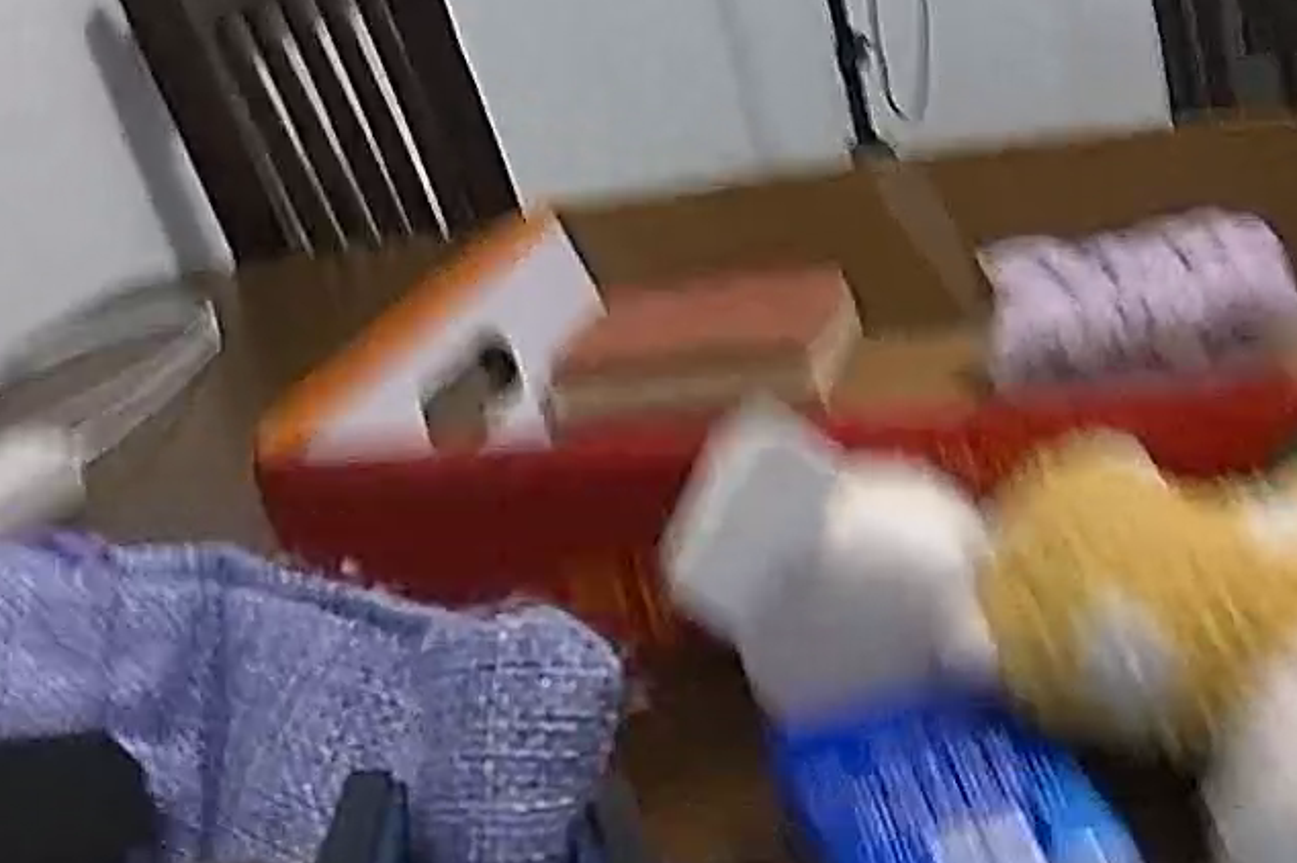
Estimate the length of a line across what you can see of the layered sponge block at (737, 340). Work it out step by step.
Real size ~ 10.7 cm
Endpoints: (558, 359), (859, 328)
Size in the image = sqrt((859 - 558)**2 + (359 - 328)**2) = 303 px
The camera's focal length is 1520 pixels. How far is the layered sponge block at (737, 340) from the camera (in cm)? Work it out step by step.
Depth = focal length * real size / size in the image = 1520 * 10.7 / 303 = 53.7 cm
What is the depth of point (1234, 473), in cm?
30.1
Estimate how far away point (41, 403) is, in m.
0.80
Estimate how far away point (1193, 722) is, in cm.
26.3
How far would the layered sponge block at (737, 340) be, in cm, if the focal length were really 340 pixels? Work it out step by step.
Depth = focal length * real size / size in the image = 340 * 10.7 / 303 = 12.0 cm
